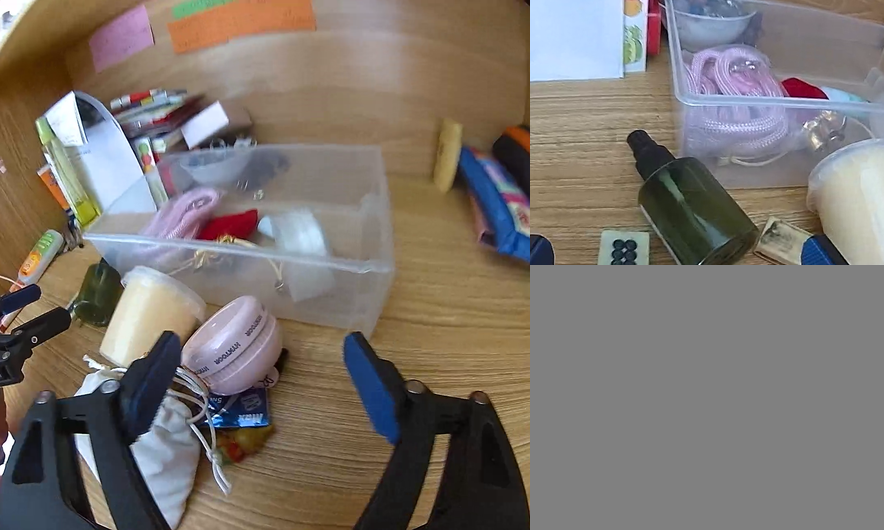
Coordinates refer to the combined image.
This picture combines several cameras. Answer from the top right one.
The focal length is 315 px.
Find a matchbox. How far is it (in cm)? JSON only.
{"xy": [783, 244], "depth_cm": 15.9}
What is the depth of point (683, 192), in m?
0.143
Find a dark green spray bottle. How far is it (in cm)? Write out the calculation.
Position in the image: (691, 211)
Edges: (650, 224), (711, 174)
Span in the image = sqrt((711 - 650)**2 + (224 - 174)**2) = 79 px
Actual span ~ 3.8 cm
Distance from the camera = focal length * actual span / span in the image = 315 * 3.8 / 79 = 15.2 cm
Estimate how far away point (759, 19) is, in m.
0.271
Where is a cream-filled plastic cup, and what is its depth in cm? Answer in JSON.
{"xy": [867, 205], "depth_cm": 12.5}
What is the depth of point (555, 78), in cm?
26.6
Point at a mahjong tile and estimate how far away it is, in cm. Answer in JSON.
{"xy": [622, 264], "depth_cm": 13.9}
